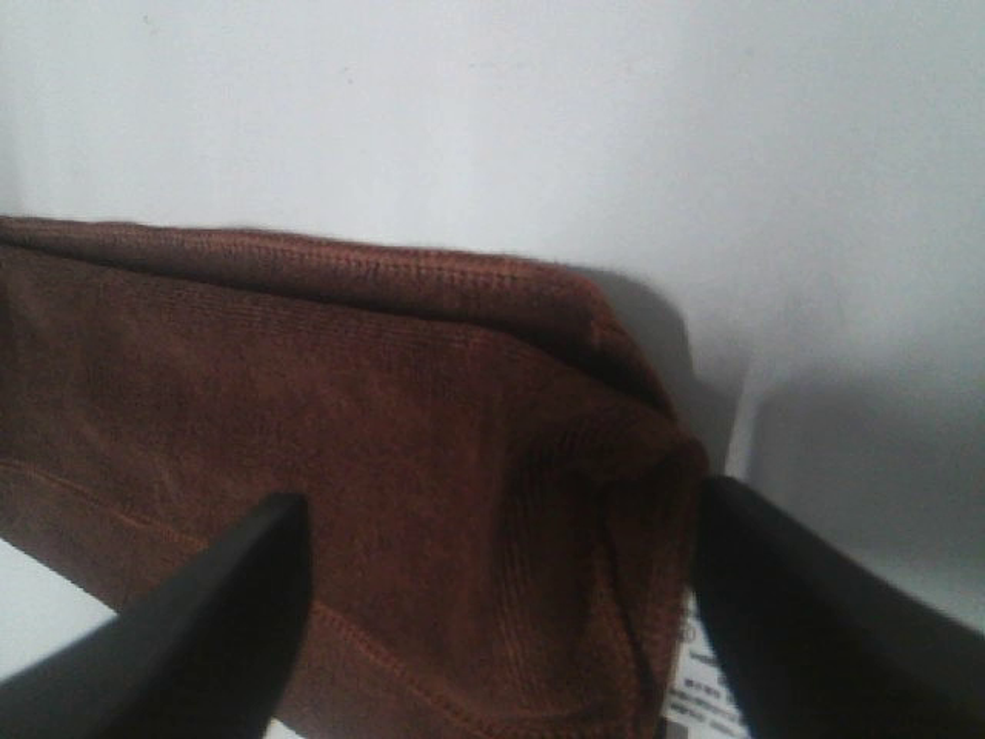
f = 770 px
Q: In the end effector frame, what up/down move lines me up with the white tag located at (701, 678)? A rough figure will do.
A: Down 4 cm.
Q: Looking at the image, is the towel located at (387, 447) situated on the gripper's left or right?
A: Left.
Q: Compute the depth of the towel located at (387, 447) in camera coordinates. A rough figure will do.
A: 17 cm.
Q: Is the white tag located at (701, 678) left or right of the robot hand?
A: Right.
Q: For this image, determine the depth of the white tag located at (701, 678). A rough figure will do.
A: 15 cm.
